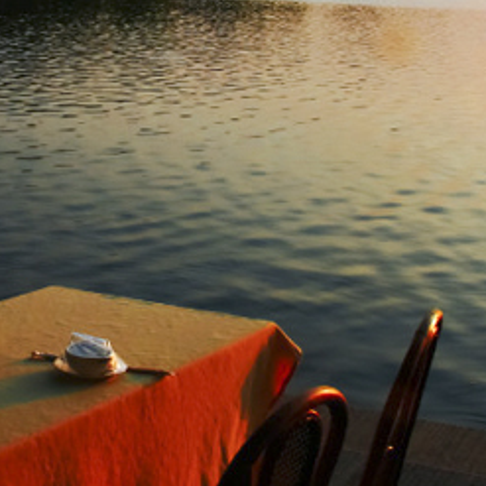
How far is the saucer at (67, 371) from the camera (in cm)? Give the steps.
Endpoints: (54, 369), (127, 367)
Physical size ≈ 20.7 cm
Size in the image = √((127 - 54)² + (369 - 367)²) = 73 px
Focal length ≈ 1250 px
Distance = focal length · physical size / size in the image = 1250 · 20.7 / 73 = 354.5 cm
